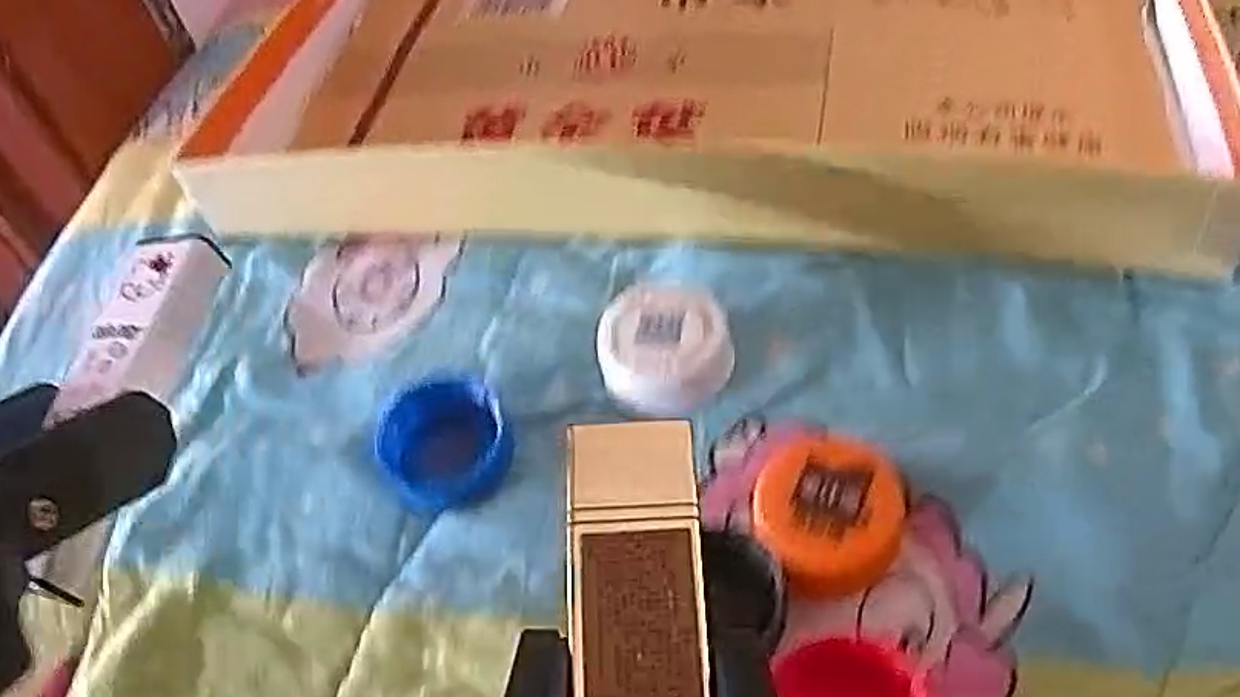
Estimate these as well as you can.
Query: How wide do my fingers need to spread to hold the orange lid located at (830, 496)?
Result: approximately 1.1 inches
